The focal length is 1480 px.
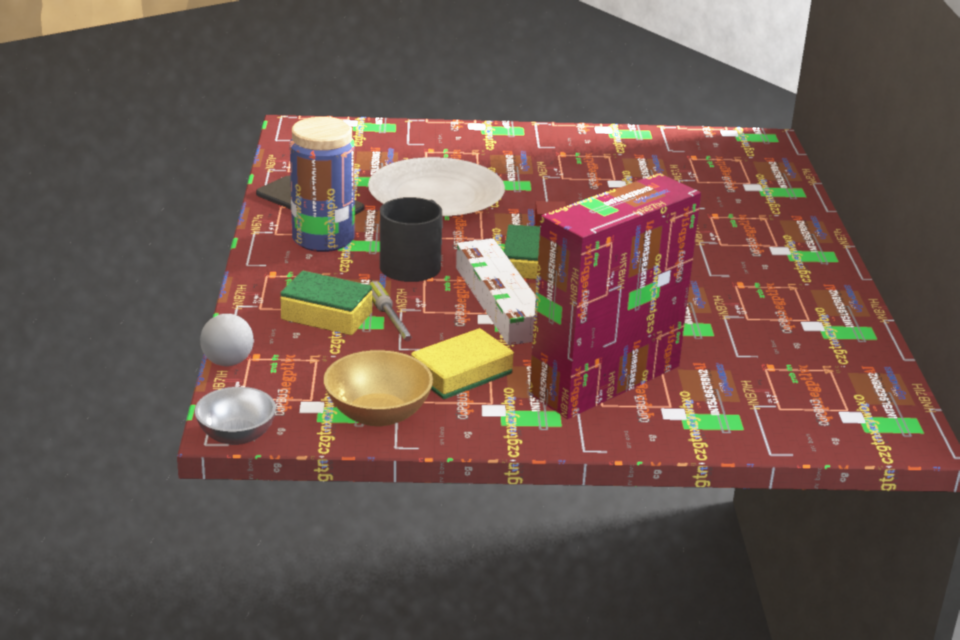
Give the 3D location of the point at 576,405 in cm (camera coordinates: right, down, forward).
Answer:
(10.1, 8.9, 154.9)

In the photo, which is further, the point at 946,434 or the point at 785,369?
the point at 785,369

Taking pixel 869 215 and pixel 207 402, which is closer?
pixel 207 402

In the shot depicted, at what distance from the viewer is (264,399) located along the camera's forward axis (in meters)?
1.513

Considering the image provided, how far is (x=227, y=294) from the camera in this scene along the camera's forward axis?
5.741 feet

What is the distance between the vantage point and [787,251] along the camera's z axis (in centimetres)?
190.4

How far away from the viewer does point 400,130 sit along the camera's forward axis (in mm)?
2193

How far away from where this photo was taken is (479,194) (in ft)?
6.556

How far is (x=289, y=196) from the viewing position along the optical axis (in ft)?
6.451

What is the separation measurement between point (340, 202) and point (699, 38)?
301.5 centimetres

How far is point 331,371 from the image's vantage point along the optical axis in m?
1.541

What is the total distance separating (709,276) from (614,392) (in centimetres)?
31.6

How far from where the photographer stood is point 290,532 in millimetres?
2503

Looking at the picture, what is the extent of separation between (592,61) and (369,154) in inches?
99.27

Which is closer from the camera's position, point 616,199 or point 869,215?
point 616,199

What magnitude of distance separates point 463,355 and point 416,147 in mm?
620

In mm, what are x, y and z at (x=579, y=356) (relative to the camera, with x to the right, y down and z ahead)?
(102, 37, 1517)
